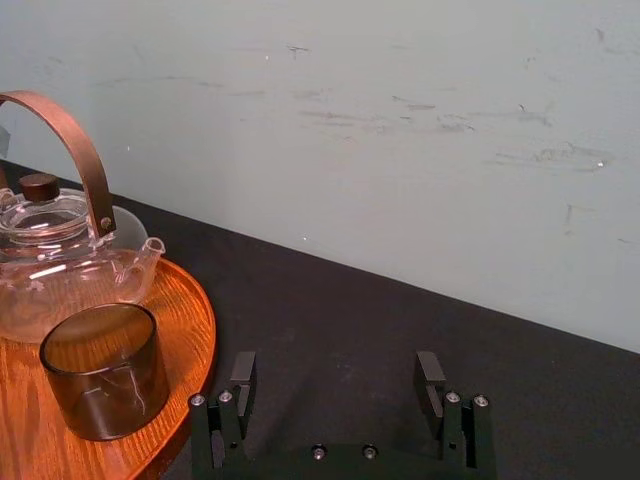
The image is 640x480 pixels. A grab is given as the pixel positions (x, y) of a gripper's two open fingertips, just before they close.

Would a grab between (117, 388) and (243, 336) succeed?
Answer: No

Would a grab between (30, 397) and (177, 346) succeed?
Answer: Yes

